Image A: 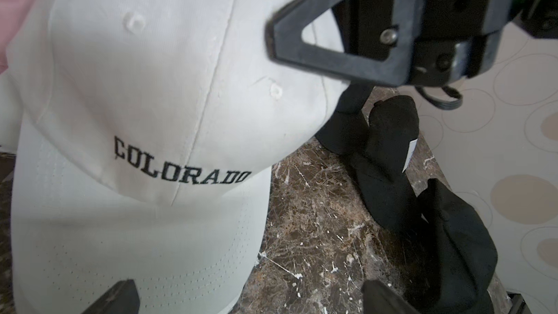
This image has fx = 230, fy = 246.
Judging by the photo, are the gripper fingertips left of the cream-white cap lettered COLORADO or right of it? right
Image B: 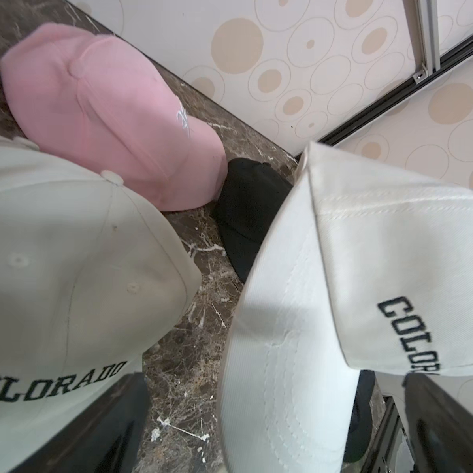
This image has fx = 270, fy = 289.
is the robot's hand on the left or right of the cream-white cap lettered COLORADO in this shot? left
